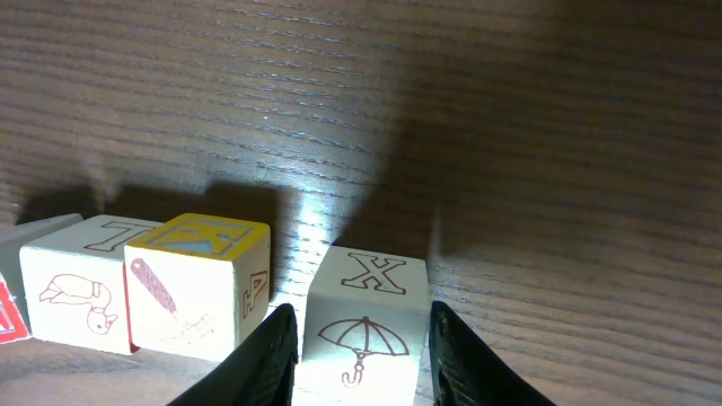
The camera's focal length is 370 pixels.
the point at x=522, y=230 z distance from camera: 4 inches
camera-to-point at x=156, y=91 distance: 4 inches
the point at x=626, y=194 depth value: 4 inches
